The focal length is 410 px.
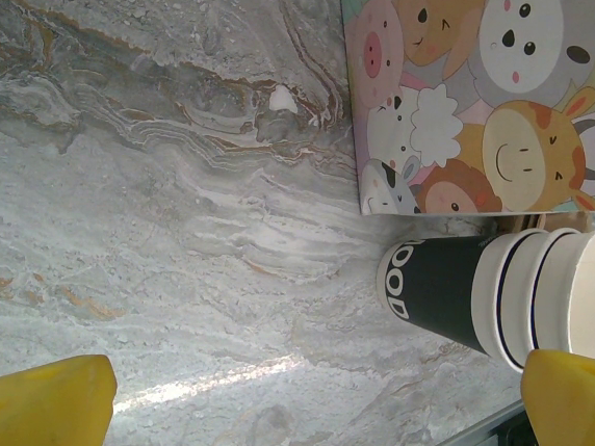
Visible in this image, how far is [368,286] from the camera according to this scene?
316 mm

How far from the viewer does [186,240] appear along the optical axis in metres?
0.240

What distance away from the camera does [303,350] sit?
0.284 metres

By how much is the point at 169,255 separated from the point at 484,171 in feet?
0.586

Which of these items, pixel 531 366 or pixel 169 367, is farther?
pixel 169 367

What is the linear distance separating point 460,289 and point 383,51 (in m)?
0.158

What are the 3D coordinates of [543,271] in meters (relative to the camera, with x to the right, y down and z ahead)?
(0.127, 0.025, 0.206)

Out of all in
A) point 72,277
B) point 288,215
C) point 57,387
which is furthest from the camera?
point 288,215

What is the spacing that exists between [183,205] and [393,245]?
0.171m

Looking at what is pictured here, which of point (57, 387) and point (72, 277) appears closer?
point (57, 387)

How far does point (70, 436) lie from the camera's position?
8.0cm

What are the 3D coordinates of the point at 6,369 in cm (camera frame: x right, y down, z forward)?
(-13.8, 6.9, 19.5)

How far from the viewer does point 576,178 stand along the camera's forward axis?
17.0cm

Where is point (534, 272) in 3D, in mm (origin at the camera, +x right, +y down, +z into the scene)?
(123, 26, 207)

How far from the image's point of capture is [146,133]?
227mm

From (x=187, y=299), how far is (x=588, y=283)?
23.4 centimetres

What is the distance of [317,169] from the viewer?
28.9 cm

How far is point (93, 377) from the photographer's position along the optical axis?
0.287 feet

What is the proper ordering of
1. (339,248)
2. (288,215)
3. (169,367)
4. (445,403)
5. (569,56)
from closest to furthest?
1. (569,56)
2. (169,367)
3. (288,215)
4. (339,248)
5. (445,403)

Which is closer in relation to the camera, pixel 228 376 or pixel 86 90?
pixel 86 90

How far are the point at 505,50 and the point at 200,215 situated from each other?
0.598ft

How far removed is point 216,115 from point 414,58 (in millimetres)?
122

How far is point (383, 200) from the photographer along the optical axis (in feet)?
0.939
